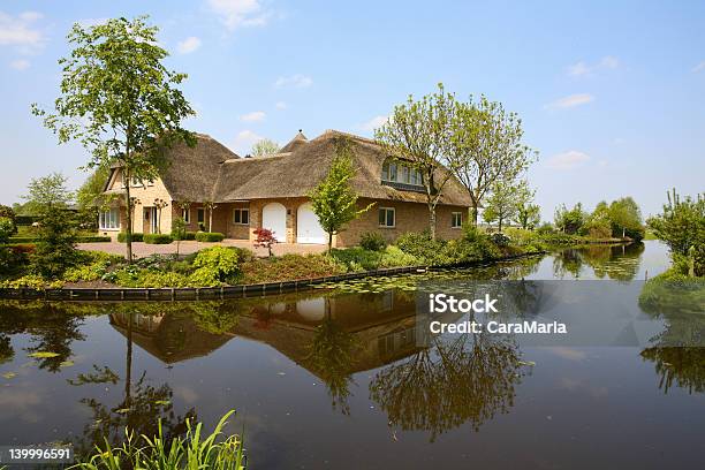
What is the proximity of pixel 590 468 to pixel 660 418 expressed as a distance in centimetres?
207

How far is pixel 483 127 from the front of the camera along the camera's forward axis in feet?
84.6

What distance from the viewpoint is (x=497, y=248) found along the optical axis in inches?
1225

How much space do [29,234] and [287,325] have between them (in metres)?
28.3

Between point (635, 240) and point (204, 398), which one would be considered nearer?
point (204, 398)

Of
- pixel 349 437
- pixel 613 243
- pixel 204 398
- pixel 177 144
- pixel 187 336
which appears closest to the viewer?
pixel 349 437

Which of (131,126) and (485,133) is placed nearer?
(131,126)

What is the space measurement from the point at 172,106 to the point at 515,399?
1525 cm

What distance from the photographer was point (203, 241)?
97.8 feet

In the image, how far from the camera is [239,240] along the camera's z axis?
32.2 metres

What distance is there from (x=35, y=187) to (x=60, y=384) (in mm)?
55125

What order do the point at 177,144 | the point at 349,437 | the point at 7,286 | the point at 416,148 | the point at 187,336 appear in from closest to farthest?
1. the point at 349,437
2. the point at 187,336
3. the point at 7,286
4. the point at 416,148
5. the point at 177,144

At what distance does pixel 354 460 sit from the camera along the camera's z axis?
4.84 metres

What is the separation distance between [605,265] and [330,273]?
62.6 ft

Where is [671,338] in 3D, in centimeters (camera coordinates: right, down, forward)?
(722, 234, 1020)

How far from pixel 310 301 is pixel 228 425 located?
8606mm

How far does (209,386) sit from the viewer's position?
694 cm

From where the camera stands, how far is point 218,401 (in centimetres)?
638

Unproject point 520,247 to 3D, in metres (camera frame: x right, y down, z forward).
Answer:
(13.61, 0.98, 36.56)

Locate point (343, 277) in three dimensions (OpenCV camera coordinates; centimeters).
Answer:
(-35, 172, 1844)

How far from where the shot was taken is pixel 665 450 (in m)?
5.11

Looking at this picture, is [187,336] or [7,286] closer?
[187,336]

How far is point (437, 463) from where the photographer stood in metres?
4.81
